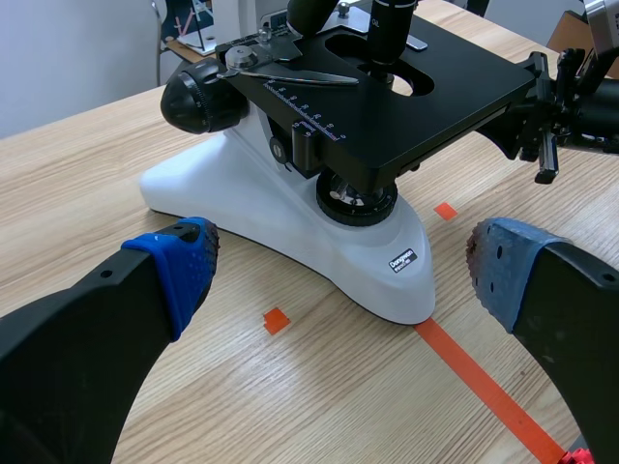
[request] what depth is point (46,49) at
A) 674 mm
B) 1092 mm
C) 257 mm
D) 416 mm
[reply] B
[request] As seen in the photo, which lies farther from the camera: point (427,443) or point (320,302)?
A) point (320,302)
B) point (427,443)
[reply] A
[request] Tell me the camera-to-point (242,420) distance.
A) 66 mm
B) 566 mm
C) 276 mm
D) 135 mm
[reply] C
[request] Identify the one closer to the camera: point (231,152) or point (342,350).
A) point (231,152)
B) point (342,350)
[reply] B
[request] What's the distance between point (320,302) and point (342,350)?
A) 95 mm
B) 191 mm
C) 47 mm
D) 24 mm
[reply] C
